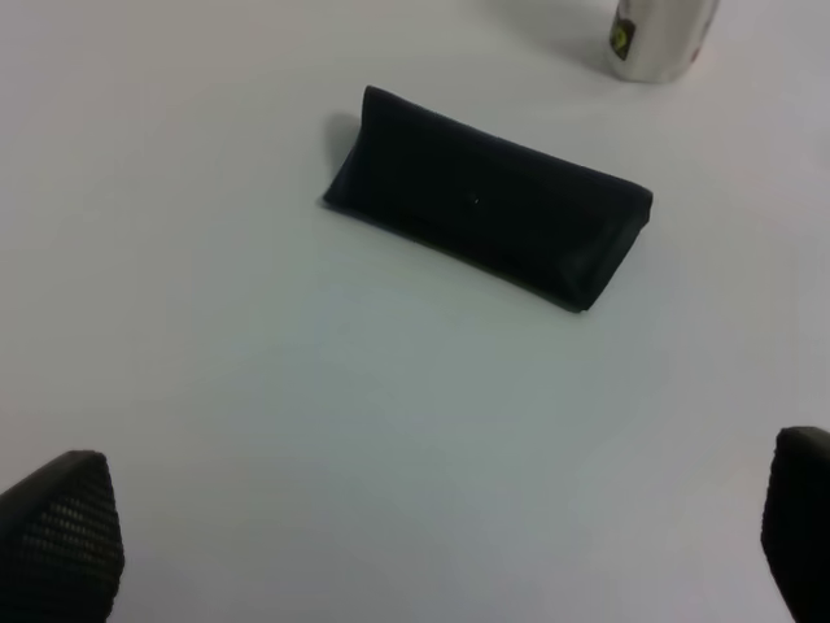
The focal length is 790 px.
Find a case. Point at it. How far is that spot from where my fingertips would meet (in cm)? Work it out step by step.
Where the fingertips would meet: at (443, 497), depth ≈ 12.0 cm
Case: at (488, 196), depth ≈ 39.8 cm
Ahead = object depth - fingertip depth = 39.8 - 12.0 = 27.8 cm
Right of the fingertips ≈ 3.1 cm
Down from the fingertips ≈ -8.7 cm
Distance = sqrt(ahead^2 + right^2 + down^2) = sqrt(27.8^2 + 3.1^2 + (-8.7)^2) = 29.3 cm
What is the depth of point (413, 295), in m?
0.392
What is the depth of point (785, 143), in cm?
45.1
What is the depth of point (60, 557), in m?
0.102
